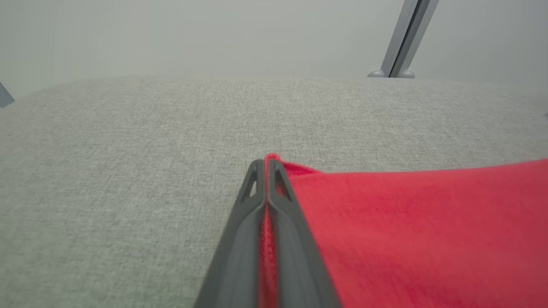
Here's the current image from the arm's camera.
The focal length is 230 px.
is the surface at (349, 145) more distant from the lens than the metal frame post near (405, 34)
no
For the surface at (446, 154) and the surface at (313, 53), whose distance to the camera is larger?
the surface at (313, 53)
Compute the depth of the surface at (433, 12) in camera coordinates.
45.1 cm
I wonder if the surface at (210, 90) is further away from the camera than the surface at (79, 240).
yes
